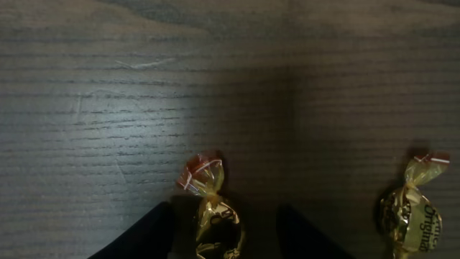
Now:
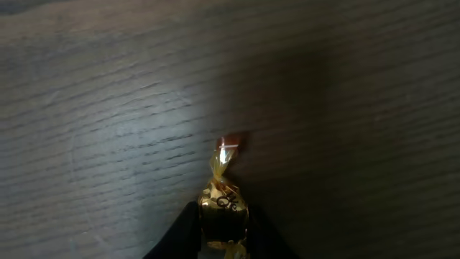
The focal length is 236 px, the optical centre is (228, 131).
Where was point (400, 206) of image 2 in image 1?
out of view
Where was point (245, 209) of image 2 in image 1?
on the gripper
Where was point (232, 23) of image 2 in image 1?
[441, 48]
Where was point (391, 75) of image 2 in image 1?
out of view
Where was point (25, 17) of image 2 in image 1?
out of view
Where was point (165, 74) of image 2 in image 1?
[374, 80]
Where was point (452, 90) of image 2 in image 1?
out of view
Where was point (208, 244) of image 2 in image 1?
on the gripper
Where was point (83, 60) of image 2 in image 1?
[304, 48]
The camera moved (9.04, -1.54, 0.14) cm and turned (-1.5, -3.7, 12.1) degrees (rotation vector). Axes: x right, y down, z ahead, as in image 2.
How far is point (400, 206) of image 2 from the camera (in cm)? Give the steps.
Match in image 1: out of view, so can't triangulate
Depth ≈ 10.2 cm
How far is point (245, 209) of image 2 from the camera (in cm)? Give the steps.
Match in image 1: it moves with the camera, so can't triangulate
Depth ≈ 9.1 cm
